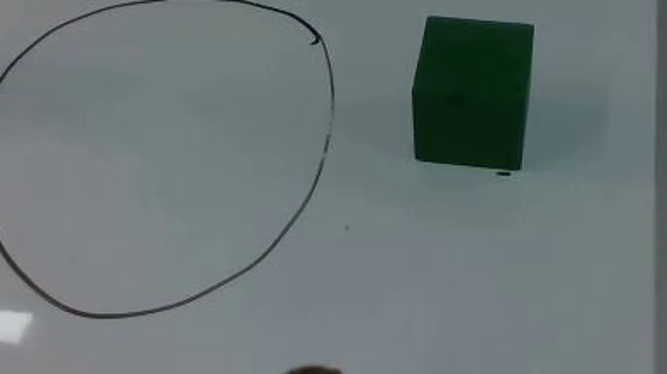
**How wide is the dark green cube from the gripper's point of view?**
5.0 cm

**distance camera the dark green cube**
45.1 cm

